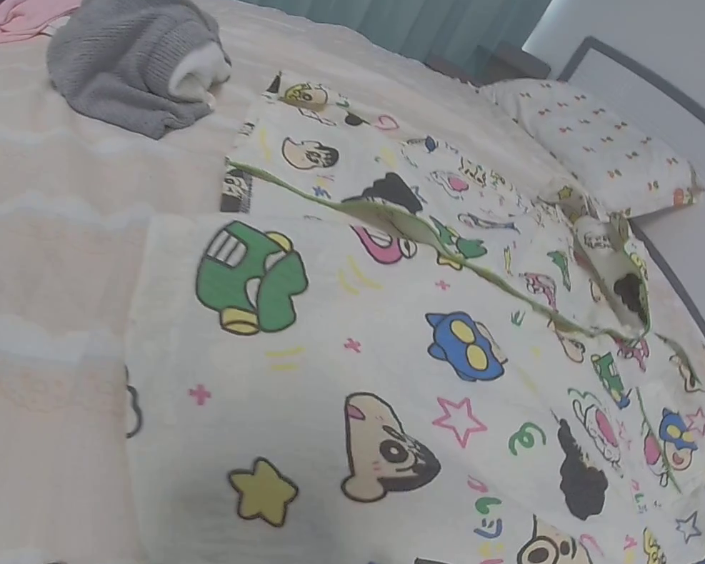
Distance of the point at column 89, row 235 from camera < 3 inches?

No.

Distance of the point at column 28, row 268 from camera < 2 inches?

No.

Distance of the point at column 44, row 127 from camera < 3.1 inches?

No.

